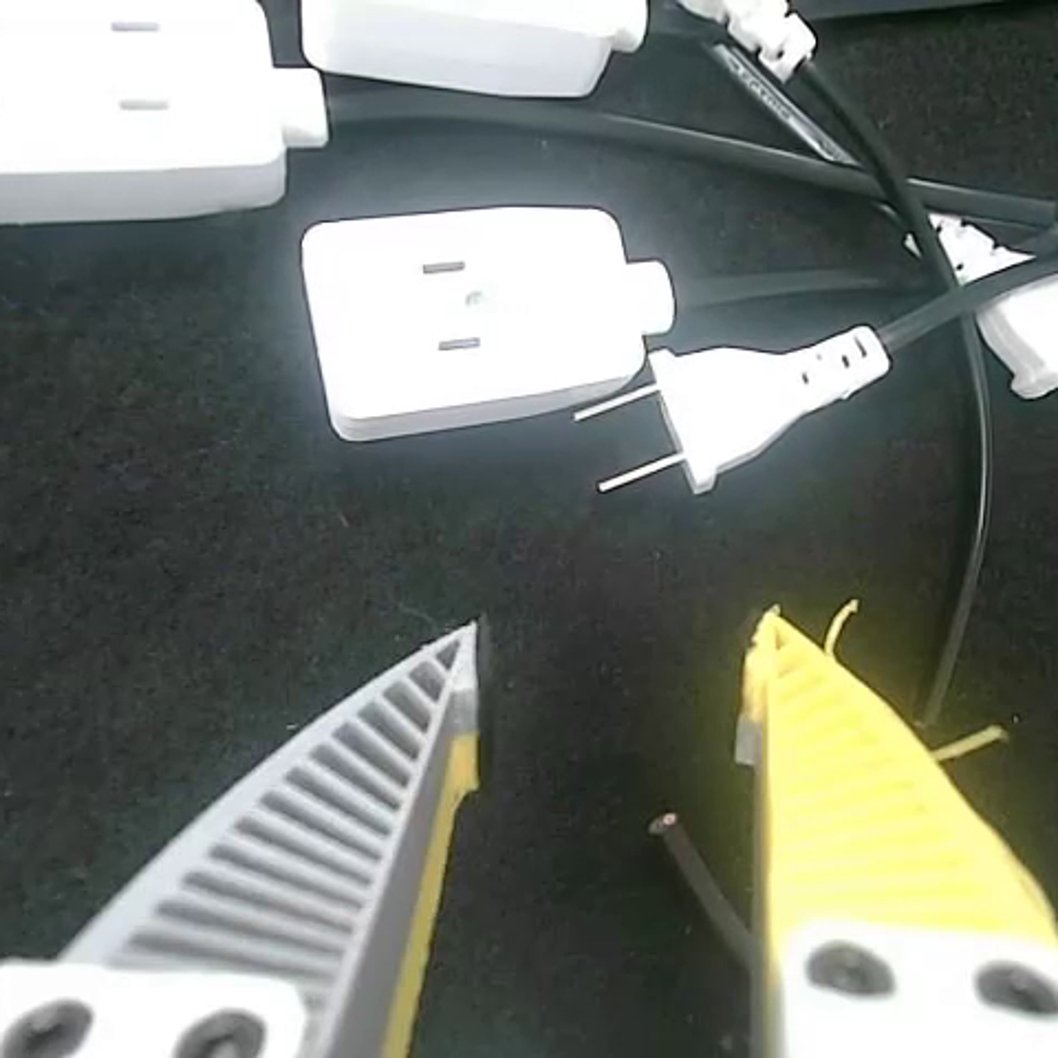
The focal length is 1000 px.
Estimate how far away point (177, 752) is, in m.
0.154
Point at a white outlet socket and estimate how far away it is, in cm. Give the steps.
Location: (470, 316)
Opposite edges: (313, 336), (671, 285)
Size in the image = sqrt((671 - 313)^2 + (336 - 285)^2) = 362 px
Physical size ≈ 5.6 cm
Distance from the camera = focal length * physical size / size in the image = 1000 * 5.6 / 362 = 15.5 cm
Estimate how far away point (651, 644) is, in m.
0.171
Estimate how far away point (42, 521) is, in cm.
15.4
